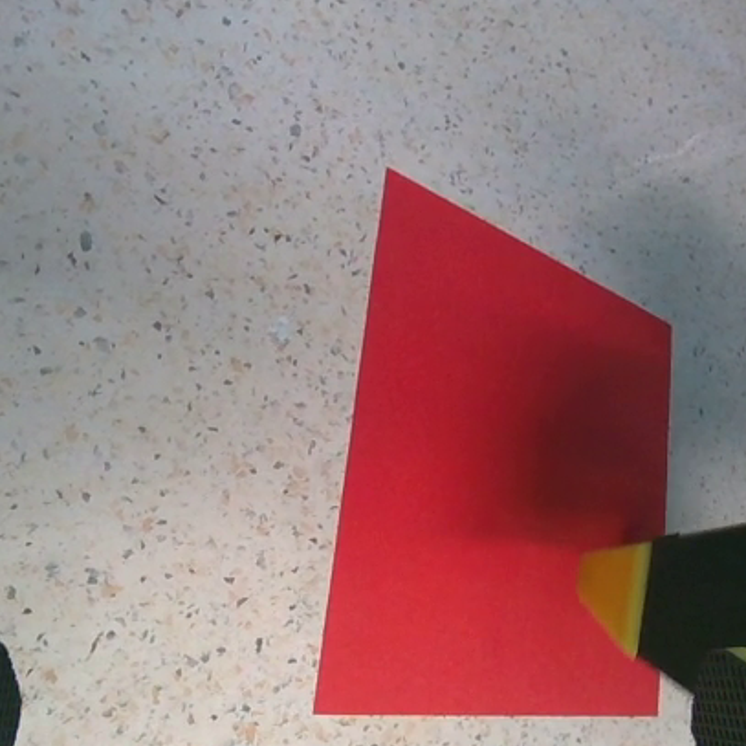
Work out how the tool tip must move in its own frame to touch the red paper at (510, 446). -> 2.4 in right, 2.6 in down, 7.2 in forward.
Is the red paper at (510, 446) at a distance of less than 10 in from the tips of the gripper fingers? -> Yes.
